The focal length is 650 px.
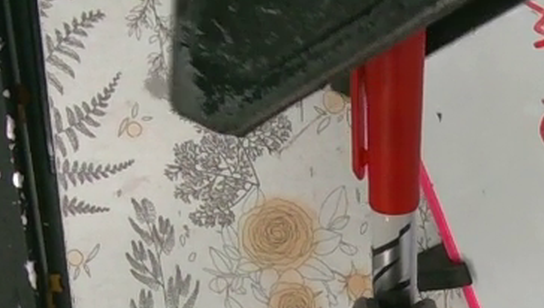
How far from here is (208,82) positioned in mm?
105

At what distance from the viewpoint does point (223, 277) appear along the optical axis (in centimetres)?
35.7

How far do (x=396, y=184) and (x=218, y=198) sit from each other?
22.9 centimetres

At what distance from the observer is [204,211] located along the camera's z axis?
1.157 feet

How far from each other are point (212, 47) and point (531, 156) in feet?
0.73

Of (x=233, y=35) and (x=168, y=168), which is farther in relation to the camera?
(x=168, y=168)

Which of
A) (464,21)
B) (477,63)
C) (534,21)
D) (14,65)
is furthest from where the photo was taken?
(14,65)

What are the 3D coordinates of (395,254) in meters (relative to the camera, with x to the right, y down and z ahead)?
(0.026, 0.021, 0.134)

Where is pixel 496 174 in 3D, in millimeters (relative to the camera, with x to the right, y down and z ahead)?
(107, 9, 298)

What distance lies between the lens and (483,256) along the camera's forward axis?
320mm

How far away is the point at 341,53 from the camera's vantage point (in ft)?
0.30

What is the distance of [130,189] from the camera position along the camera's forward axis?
0.35 metres

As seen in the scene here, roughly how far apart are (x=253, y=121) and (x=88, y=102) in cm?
25.7

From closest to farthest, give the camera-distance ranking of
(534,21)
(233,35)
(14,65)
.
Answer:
(233,35)
(534,21)
(14,65)

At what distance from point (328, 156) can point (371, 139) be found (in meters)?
0.22

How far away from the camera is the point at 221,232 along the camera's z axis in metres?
0.35

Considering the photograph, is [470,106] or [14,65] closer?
[470,106]

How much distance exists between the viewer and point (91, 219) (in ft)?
1.15

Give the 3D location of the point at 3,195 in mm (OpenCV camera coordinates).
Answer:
(-129, 22, 347)

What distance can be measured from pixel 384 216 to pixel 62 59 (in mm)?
249

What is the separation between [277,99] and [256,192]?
0.26 metres

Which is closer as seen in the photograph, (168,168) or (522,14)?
(522,14)

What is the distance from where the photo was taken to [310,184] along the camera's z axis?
354 mm
